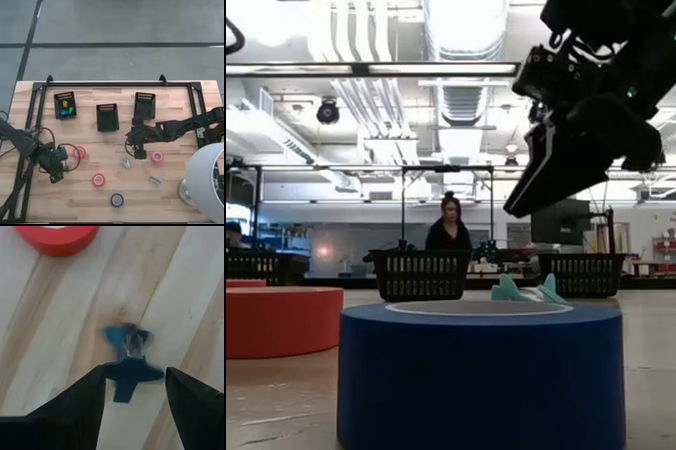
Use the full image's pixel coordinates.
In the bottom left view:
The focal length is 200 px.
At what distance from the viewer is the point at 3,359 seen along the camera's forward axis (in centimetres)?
14.2

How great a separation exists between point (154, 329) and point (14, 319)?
0.335 feet

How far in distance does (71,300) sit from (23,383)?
69 millimetres

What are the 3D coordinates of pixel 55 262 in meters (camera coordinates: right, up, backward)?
(-0.038, 0.052, -0.139)

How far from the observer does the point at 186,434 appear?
80 millimetres

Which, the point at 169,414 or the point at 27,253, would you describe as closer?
the point at 27,253

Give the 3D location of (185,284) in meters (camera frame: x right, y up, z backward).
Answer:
(0.058, 0.042, -0.156)

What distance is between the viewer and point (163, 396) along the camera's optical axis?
0.546 feet

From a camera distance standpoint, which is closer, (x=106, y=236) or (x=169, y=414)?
(x=106, y=236)

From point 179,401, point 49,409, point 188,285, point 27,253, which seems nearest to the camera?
point 49,409

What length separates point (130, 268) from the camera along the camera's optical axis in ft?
0.483

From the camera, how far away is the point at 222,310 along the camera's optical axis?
164 mm

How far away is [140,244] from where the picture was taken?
0.146 m

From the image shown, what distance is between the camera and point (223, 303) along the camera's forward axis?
0.535 ft

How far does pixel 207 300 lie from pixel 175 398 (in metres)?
0.103

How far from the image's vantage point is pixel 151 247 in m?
0.148

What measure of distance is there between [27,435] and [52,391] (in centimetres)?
12.0
